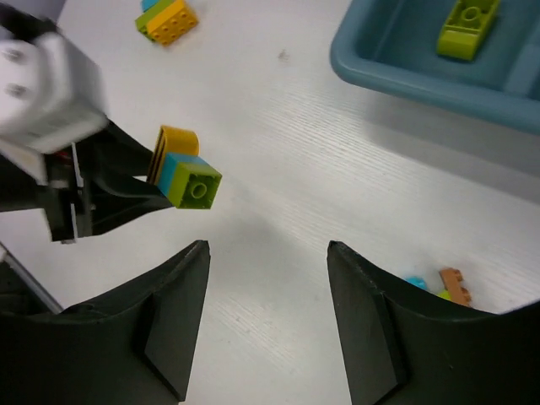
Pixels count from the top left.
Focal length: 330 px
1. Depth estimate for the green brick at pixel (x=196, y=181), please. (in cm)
25.4 cm.
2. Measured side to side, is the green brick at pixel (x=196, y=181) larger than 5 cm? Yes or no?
No.
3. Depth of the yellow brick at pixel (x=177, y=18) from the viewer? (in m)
0.438 m.
